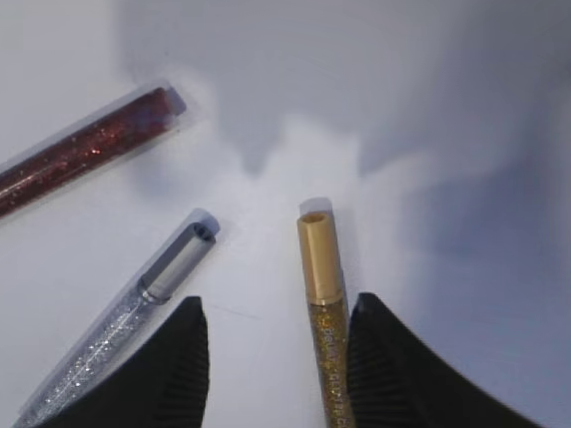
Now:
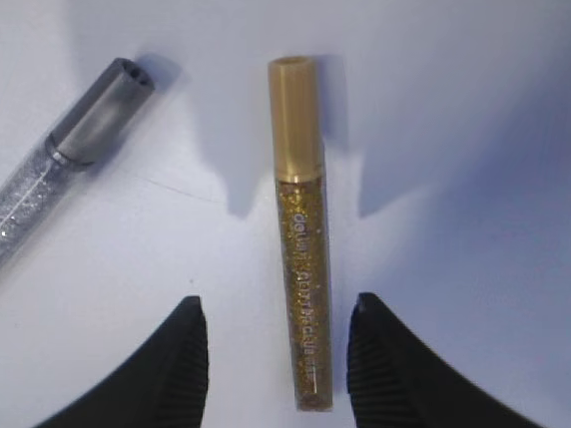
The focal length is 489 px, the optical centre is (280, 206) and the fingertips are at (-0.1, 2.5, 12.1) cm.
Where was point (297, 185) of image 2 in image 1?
[324, 307]
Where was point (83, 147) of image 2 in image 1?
[165, 288]
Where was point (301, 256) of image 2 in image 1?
[332, 361]
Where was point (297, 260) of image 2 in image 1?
[329, 364]
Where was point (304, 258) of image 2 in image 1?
[334, 363]
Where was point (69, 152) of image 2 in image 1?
[155, 292]
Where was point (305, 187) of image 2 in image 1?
[331, 307]
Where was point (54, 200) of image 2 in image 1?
[142, 326]
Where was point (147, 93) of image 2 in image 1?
[210, 246]
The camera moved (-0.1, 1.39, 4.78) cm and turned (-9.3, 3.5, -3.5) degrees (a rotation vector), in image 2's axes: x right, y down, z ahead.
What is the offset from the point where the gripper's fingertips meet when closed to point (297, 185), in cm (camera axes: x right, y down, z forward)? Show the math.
In image 1: (324, 307)
Lens distortion: small
Without the rotation = (324, 307) rotated by (9.3, -3.5, 3.5) degrees = (290, 228)
Disparity in y = 228 - 185 = 43 px
Pixels from centre = 228 - 206 = 22 px
Depth = (focal length * move down - pixels from centre * move ahead) / disparity = (489 * 1.39 - 22 * 4.78) / 43 = (679.71 - 105.16) / 43 = 574.55 / 43 = 13.4 cm
Right of the camera = (x - centre x) * depth / focal length = (297 - 280) * 13.4 / 489 = 0.5 cm
Down from the camera = (y - centre y) * depth / focal length = (185 - 206) * 13.4 / 489 = -0.6 cm
From the fingertips = (right, down, depth) - fingertips = (0.5, -0.6, 13.4) - (-0.1, 2.5, 12.1) = (0.6, -3.1, 1.3) cm
Between the fingers? no
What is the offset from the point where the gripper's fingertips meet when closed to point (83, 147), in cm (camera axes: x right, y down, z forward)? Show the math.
In image 1: (165, 288)
Lens distortion: small
Without the rotation = (165, 288) rotated by (9.3, -3.5, 3.5) degrees = (132, 200)
Disparity in y = 200 - 147 = 53 px
Pixels from centre = 200 - 206 = -6 px
Depth = (focal length * move down - pixels from centre * move ahead) / disparity = (489 * 1.39 - (-6) * 4.78) / 53 = (679.71 - (-28.68)) / 53 = 708.39 / 53 = 13.4 cm
Right of the camera = (x - centre x) * depth / focal length = (83 - 280) * 13.4 / 489 = -5.4 cm
Down from the camera = (y - centre y) * depth / focal length = (147 - 206) * 13.4 / 489 = -1.6 cm
From the fingertips = (right, down, depth) - fingertips = (-5.4, -1.6, 13.4) - (-0.1, 2.5, 12.1) = (-5.3, -4.1, 1.3) cm
Between the fingers? no
